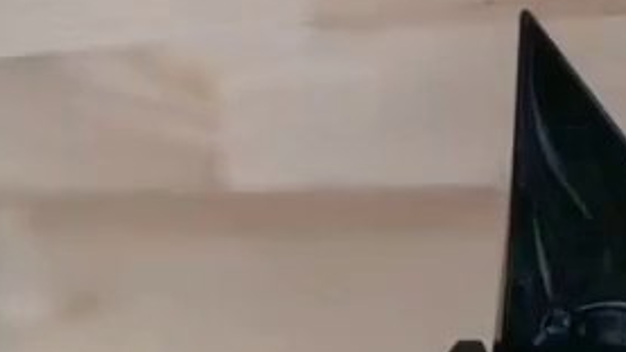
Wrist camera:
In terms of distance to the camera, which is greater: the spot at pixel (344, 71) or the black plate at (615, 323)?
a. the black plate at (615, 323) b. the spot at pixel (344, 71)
b
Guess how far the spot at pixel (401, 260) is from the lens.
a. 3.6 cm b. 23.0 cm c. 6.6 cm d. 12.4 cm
b
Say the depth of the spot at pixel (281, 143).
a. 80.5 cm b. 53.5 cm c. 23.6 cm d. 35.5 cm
c
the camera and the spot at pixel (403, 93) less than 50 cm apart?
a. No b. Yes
b
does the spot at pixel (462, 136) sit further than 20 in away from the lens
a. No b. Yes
a
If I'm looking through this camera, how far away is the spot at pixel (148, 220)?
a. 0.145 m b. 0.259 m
b
